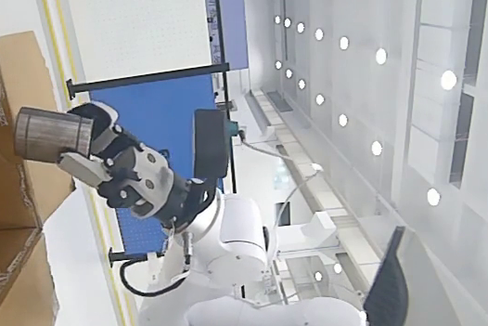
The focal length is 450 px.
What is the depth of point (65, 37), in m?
2.886
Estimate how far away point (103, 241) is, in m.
3.722
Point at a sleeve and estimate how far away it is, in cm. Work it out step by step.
Pixel: (47, 134)
Opposite edges: (14, 131), (90, 143)
Size in pixels = √((90 − 14)² + (143 − 131)²) = 77 px
True size ≈ 7.6 cm
Distance = focal length × true size ÷ size in pixels = 450 × 7.6 ÷ 77 = 44.4 cm
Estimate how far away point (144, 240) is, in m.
3.716
